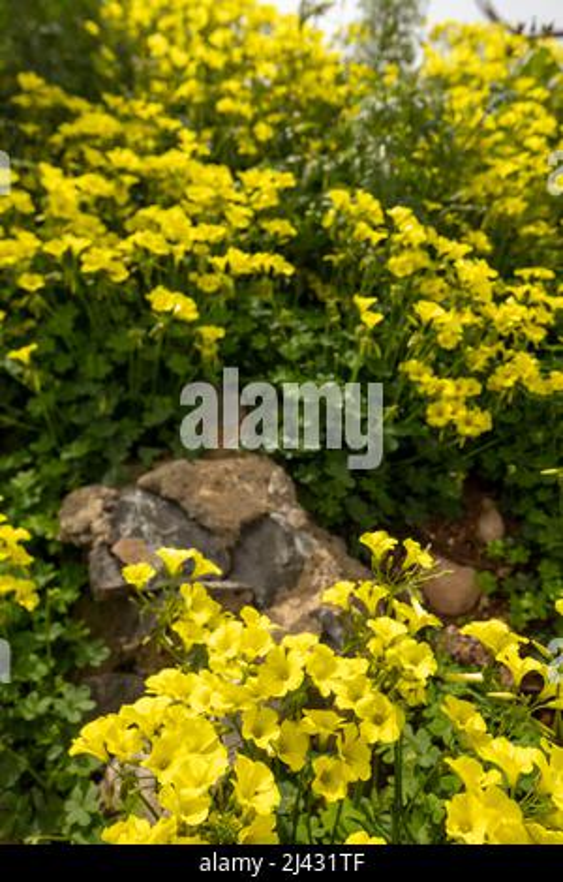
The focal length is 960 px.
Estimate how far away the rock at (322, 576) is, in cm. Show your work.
Endpoints: (333, 535), (279, 633)
Actual size ≈ 10.9 cm
Apparent size = √((333 − 279)² + (633 − 535)²) = 112 px
Depth = focal length × actual size / apparent size = 960 × 10.9 / 112 = 93.4 cm
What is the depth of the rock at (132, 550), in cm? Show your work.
Endpoints: (113, 553), (152, 551)
Actual size ≈ 3.9 cm
Apparent size = √((152 − 113)² + (553 − 551)²) = 39 px
Depth = focal length × actual size / apparent size = 960 × 3.9 / 39 = 96.0 cm
